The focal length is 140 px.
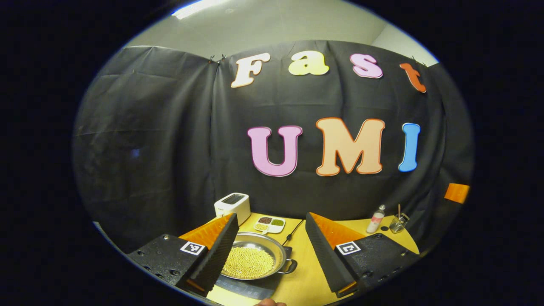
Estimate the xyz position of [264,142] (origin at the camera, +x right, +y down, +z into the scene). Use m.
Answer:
(-0.049, -0.085, 0.684)

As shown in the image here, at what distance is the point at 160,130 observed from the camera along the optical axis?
52.6 centimetres

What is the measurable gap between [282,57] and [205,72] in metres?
0.556

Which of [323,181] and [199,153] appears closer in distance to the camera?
[323,181]

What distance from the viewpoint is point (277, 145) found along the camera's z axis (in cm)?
66.6

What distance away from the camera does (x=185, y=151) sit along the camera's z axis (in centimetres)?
67.2

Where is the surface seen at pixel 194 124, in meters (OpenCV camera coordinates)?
(-0.489, -0.228, 0.714)

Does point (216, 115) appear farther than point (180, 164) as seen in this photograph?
Yes

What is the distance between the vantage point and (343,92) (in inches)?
21.15

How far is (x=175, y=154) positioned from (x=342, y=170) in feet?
2.869

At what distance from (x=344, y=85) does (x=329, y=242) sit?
2.406 ft

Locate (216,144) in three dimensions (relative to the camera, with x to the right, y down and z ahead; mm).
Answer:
(-354, -86, 792)

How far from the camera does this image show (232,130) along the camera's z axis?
0.751m

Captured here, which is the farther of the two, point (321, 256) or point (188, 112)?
point (188, 112)

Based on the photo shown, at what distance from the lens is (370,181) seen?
54.1 centimetres

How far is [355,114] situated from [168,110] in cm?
98.2

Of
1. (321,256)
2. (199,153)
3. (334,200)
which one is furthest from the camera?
(199,153)

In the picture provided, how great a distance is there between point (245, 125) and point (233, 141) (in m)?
0.131

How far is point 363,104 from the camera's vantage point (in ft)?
1.682

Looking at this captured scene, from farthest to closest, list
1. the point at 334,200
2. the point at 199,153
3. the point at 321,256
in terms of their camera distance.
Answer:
1. the point at 199,153
2. the point at 334,200
3. the point at 321,256

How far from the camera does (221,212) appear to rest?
55.6cm

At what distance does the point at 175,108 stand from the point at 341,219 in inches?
46.61

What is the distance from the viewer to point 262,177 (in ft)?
2.353
